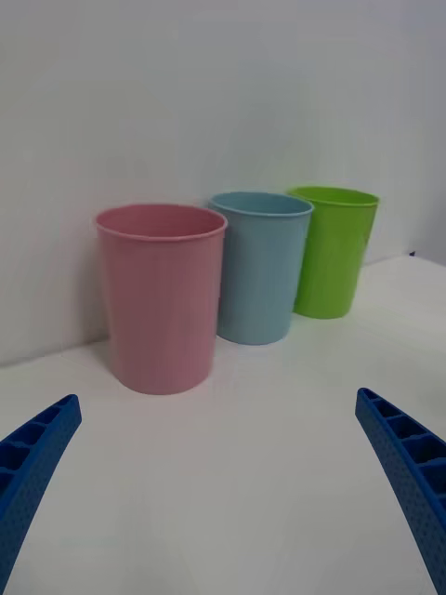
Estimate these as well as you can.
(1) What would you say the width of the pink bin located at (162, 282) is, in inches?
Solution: 6 in
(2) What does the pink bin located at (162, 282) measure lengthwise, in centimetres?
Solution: 27 cm
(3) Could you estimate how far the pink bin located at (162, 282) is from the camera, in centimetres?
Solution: 41 cm
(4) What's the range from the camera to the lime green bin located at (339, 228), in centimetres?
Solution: 62 cm
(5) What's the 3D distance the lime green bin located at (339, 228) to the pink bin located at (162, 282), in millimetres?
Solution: 352 mm
